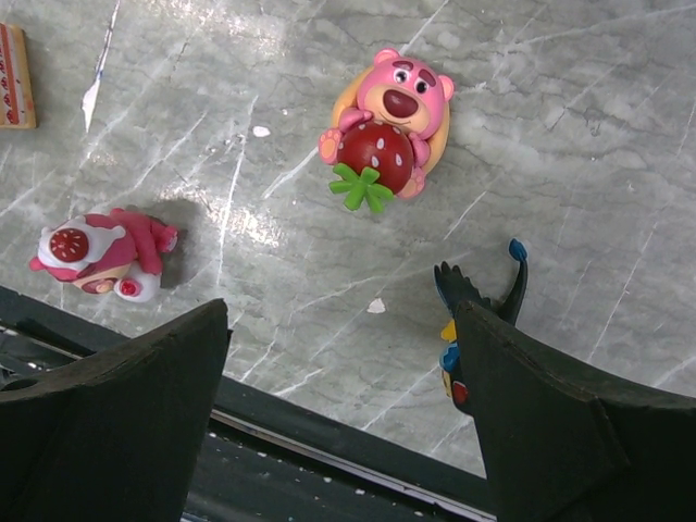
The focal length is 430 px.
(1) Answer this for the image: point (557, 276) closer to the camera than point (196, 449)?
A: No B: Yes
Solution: A
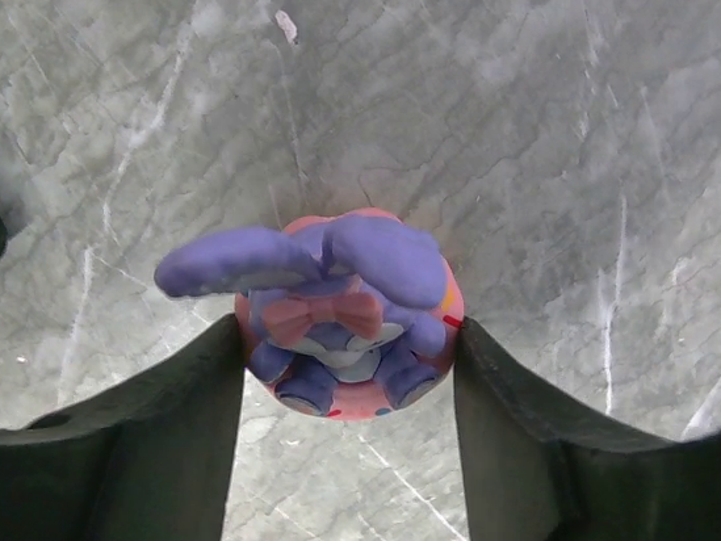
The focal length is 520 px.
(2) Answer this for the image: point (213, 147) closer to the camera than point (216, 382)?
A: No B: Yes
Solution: A
